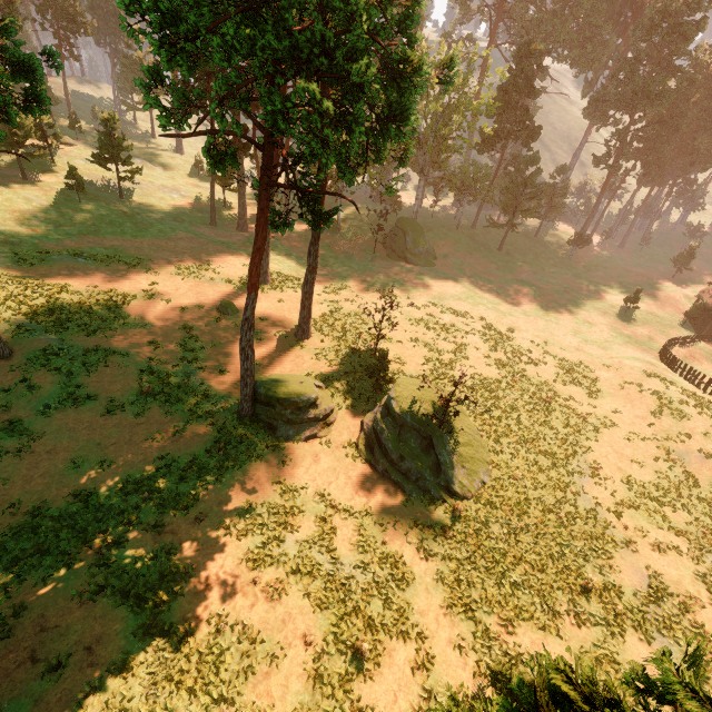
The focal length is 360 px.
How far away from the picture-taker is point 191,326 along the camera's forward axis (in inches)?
1064

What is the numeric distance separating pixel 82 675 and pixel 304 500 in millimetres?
9088

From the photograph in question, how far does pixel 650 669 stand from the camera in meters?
13.5

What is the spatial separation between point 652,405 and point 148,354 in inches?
1437

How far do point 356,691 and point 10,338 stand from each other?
25341mm

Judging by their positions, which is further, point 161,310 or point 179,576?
point 161,310

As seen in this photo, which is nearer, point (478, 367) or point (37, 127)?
point (478, 367)

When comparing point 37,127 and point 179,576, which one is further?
point 37,127

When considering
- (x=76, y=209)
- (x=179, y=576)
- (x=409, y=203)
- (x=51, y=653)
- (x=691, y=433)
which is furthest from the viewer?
(x=409, y=203)

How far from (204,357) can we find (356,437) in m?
12.1

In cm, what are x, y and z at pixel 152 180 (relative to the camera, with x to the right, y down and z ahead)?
(-2812, -2427, 4931)

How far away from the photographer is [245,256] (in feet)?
128

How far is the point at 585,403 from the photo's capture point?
27812 mm

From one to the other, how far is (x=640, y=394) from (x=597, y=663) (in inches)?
857

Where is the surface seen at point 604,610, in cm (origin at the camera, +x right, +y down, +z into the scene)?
(1063, 1087, 1523)

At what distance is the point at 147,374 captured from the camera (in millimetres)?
21391

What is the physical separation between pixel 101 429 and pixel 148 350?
683cm

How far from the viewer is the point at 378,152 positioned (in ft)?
61.0

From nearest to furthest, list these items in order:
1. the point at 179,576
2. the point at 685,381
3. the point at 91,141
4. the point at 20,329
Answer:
the point at 179,576, the point at 20,329, the point at 685,381, the point at 91,141

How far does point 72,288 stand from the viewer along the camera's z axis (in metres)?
26.8

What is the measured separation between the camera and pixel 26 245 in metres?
29.1

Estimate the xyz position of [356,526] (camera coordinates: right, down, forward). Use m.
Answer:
(0.03, 8.00, 16.69)

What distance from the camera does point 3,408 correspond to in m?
17.6
